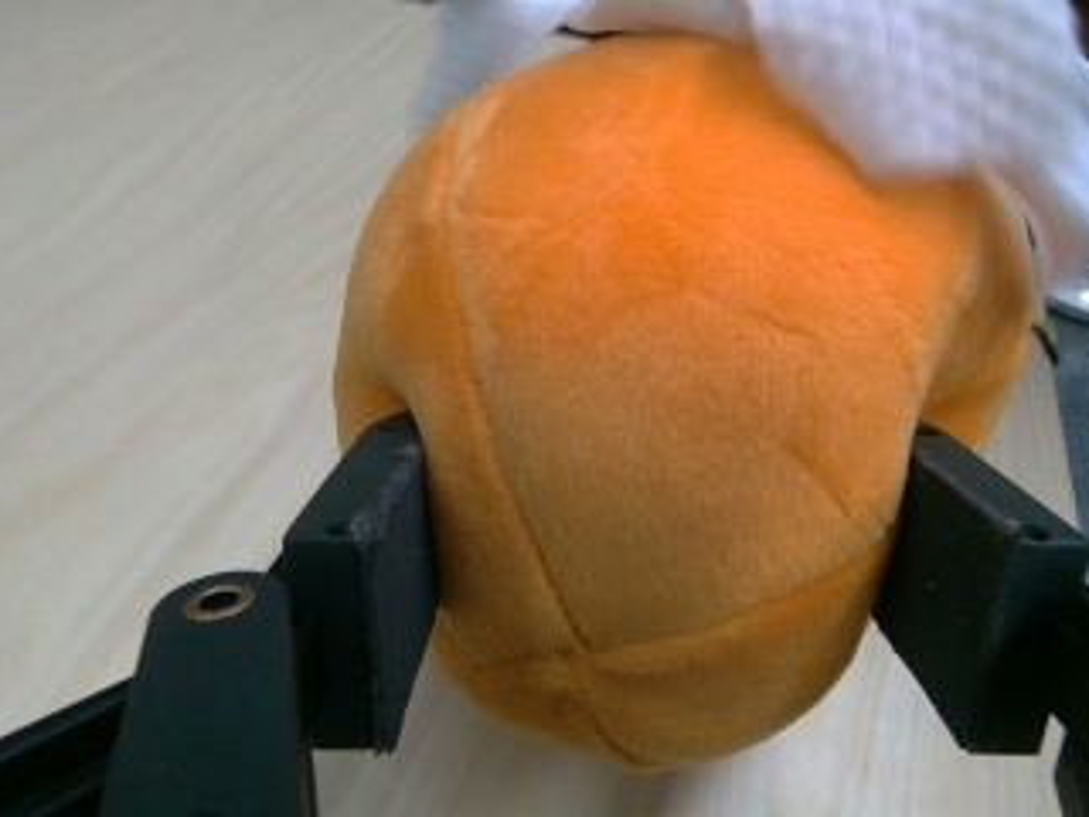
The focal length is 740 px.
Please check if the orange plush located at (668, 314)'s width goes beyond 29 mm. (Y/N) Y
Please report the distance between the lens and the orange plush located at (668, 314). That's 7.6 cm.
